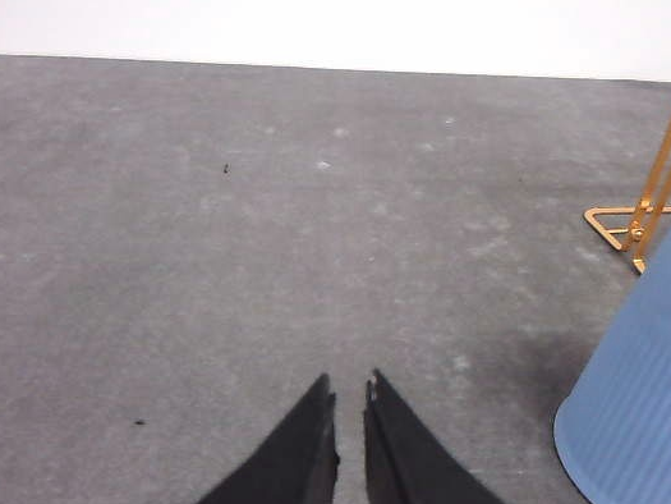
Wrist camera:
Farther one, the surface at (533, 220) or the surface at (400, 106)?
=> surface at (400, 106)
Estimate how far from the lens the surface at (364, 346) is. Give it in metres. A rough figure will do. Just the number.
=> 0.30
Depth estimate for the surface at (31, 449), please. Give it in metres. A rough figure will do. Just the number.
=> 0.24
